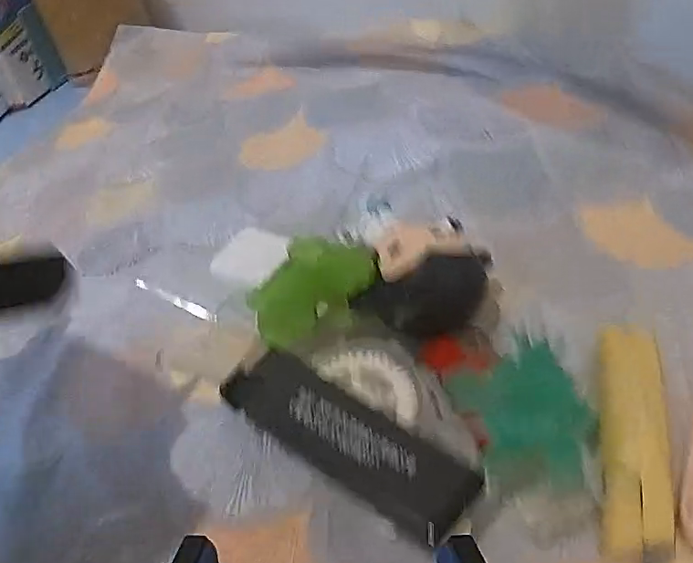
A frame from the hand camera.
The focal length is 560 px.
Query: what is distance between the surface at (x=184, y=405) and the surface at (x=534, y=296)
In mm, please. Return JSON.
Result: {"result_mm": 138}
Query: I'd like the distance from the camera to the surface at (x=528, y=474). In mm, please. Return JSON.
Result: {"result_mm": 142}
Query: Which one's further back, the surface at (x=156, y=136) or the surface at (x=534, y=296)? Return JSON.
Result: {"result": "surface at (x=156, y=136)"}
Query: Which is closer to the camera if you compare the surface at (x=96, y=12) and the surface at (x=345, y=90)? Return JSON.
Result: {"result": "surface at (x=345, y=90)"}
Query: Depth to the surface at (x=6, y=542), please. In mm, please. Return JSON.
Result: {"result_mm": 162}
